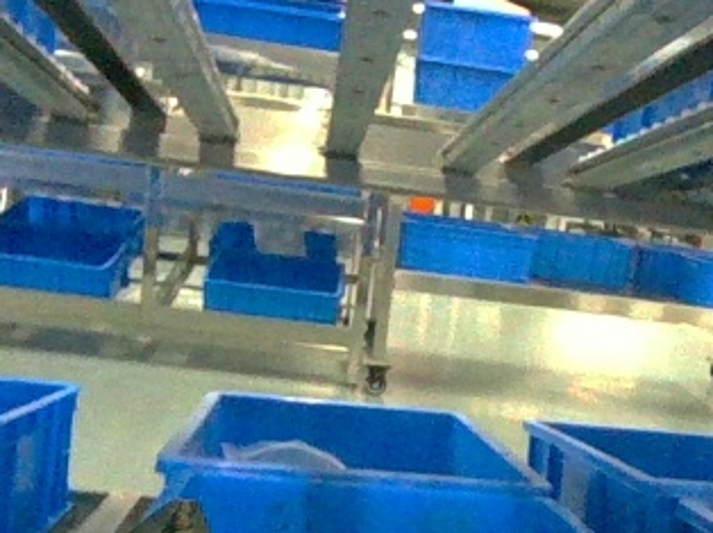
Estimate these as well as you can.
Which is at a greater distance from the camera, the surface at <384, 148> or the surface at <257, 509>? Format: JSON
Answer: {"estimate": "surface at <384, 148>"}
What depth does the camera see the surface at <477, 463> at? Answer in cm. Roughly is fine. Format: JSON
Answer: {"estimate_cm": 104}
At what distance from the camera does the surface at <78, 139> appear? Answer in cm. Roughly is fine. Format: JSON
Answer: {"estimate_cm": 115}
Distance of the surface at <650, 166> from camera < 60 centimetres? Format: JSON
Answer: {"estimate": false}
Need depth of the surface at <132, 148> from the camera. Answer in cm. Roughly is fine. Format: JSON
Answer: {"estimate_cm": 116}
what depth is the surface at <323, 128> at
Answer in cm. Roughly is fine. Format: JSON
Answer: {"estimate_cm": 117}
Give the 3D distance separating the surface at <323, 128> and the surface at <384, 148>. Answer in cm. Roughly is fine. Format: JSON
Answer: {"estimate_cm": 8}
